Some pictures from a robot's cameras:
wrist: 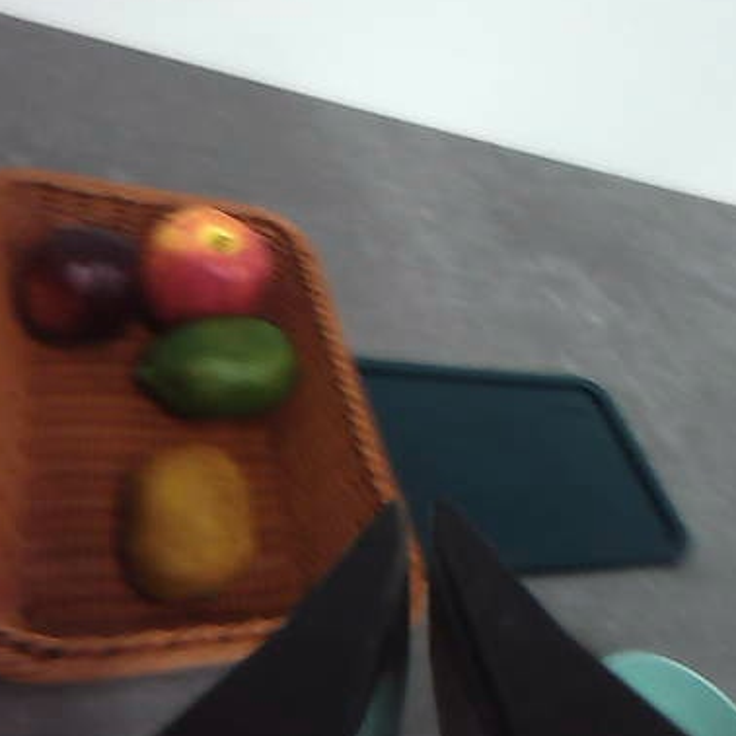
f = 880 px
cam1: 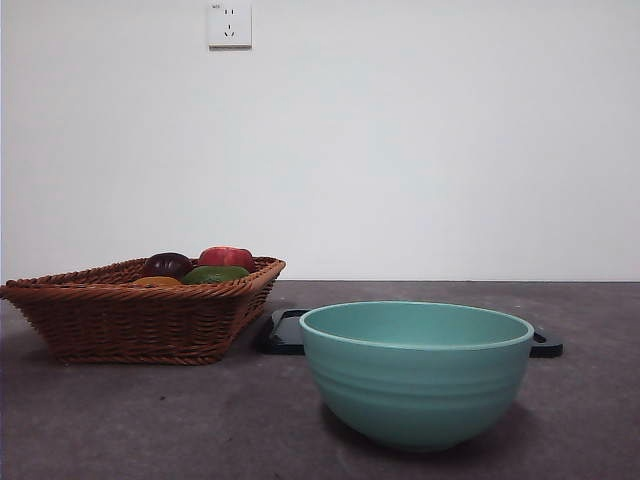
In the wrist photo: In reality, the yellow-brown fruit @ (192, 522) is 5.8 cm wide.
